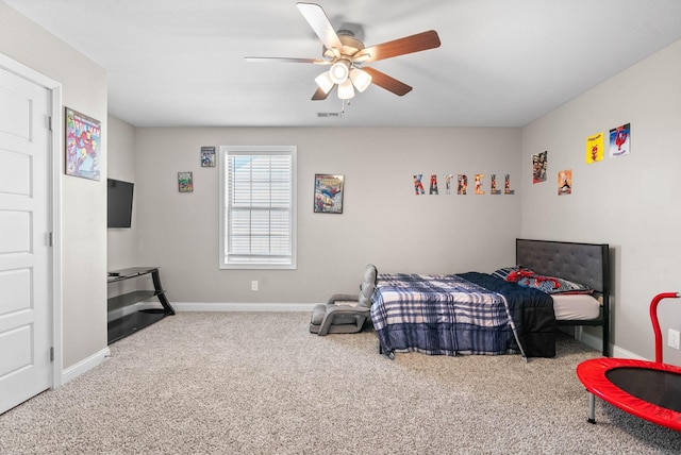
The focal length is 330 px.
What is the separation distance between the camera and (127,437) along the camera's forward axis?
183 centimetres

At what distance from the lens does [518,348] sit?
9.88 feet

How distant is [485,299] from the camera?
303cm

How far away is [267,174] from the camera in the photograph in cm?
457

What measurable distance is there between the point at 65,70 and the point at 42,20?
1.14ft

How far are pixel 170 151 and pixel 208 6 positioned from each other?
296 cm

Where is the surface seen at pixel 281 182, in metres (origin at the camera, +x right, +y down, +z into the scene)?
(-0.82, -0.63, 4.56)

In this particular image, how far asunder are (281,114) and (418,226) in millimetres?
2325

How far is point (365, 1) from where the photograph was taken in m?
1.97

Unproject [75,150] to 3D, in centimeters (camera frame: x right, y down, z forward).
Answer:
(-205, -60, 253)

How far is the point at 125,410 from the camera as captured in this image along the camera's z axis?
209cm

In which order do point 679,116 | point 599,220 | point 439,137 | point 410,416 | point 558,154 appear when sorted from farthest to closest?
point 439,137
point 558,154
point 599,220
point 679,116
point 410,416

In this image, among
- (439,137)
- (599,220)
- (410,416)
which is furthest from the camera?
(439,137)

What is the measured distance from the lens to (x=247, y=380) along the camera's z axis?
2.52 metres

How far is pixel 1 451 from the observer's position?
174 centimetres

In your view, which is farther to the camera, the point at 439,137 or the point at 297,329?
the point at 439,137

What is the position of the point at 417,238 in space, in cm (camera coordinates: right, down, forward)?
(107, 15, 452)

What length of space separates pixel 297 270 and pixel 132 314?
222cm

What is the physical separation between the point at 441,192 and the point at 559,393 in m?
2.74

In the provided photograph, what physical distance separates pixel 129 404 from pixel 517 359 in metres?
3.07

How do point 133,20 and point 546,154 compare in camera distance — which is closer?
point 133,20

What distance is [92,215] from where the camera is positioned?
2727 millimetres

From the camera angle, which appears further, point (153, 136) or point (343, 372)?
point (153, 136)
